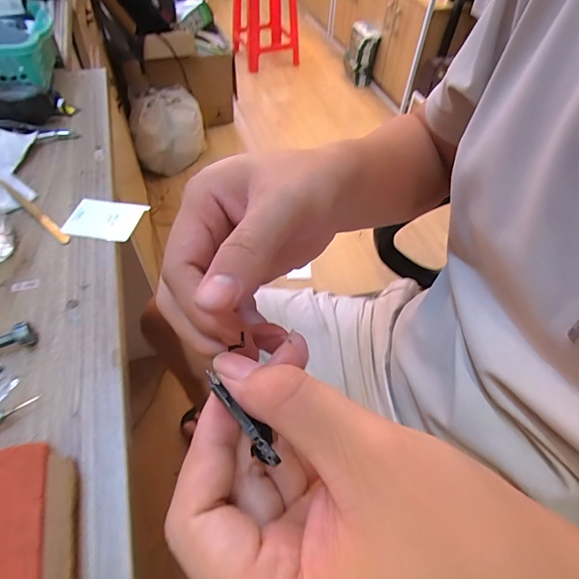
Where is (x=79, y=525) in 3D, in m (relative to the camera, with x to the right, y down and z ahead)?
(-0.120, 0.135, 0.216)

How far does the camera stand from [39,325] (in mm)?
295

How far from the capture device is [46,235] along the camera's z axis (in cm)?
34.8

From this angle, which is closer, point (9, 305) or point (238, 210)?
point (238, 210)

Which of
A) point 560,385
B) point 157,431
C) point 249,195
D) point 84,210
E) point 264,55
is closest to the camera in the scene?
point 249,195

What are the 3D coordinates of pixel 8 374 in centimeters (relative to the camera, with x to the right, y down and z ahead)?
(-19.9, 6.0, 26.8)

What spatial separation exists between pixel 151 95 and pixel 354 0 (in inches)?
49.91

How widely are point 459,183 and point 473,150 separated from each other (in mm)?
24

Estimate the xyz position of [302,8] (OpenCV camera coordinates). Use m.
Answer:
(0.073, -1.630, 2.199)

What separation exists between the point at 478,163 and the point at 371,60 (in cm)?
209.3

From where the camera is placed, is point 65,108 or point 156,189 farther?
point 156,189

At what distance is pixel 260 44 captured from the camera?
2.121 meters

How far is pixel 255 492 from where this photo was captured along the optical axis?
0.457 feet

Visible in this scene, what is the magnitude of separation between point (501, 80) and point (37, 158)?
0.453 m

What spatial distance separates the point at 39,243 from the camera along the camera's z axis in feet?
1.118

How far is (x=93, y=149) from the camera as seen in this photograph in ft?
1.432

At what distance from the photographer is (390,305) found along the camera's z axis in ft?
1.537

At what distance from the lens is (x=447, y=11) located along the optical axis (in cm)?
155.8

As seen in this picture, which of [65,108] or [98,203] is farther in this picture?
[65,108]

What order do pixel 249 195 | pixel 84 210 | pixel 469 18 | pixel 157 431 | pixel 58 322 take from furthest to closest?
pixel 469 18 → pixel 157 431 → pixel 84 210 → pixel 58 322 → pixel 249 195

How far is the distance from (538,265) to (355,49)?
6.928ft

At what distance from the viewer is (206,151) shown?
178.8 cm

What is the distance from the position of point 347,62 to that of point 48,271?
2.137 metres
